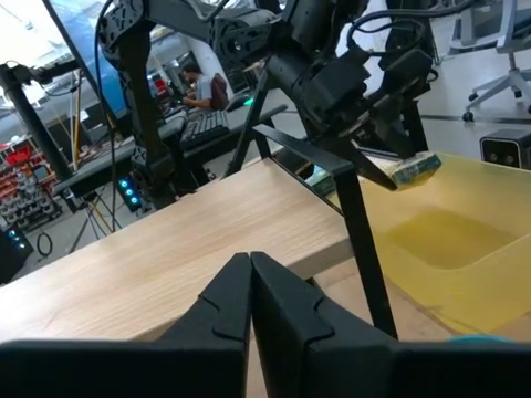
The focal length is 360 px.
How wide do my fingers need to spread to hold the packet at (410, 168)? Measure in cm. 2.9 cm
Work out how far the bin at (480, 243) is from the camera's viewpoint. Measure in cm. 32.7 cm
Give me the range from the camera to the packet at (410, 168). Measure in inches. 14.9 in
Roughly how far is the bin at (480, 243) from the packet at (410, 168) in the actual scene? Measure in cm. 9.8 cm
